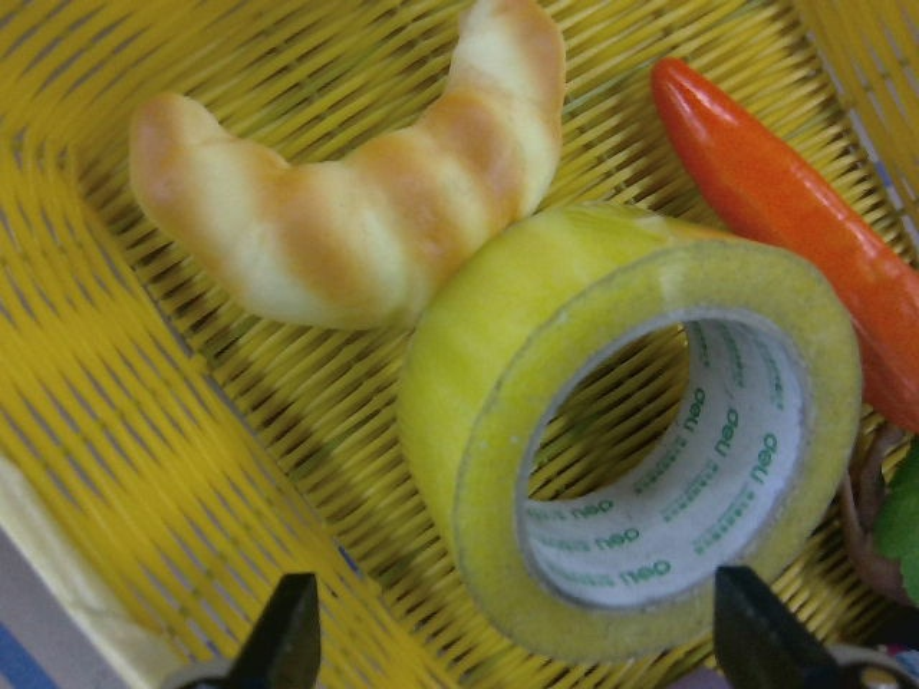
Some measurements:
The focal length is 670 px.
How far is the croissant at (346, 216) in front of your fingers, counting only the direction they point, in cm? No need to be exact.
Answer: 1 cm
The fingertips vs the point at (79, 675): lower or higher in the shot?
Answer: Higher
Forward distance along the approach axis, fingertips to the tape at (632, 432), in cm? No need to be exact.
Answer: 6 cm
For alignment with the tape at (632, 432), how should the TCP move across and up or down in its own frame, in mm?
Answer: 44 mm to the right, 23 mm up
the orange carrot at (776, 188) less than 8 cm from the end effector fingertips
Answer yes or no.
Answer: No
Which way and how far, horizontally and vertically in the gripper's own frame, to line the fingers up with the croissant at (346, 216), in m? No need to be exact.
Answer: 0.04 m to the left, 0.09 m up
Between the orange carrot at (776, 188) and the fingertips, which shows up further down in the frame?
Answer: The fingertips
